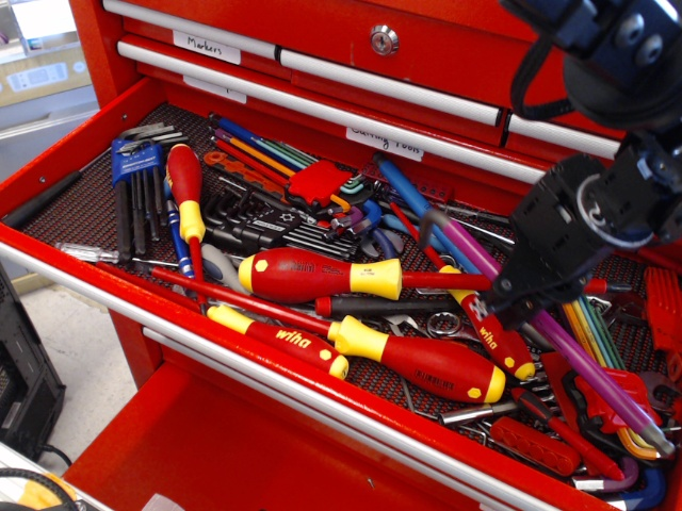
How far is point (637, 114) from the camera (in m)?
0.20
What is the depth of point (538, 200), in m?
0.32
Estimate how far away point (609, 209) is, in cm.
29.1
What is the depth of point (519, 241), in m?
0.34
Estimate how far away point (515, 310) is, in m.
0.35
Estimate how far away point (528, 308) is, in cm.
34.4
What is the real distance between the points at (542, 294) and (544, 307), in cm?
0.7
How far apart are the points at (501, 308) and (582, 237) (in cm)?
5.5
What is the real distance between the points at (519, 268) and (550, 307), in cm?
6.3
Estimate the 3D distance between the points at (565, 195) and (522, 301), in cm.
6.7
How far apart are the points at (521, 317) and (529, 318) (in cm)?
0.4
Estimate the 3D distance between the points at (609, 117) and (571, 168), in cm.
11.5
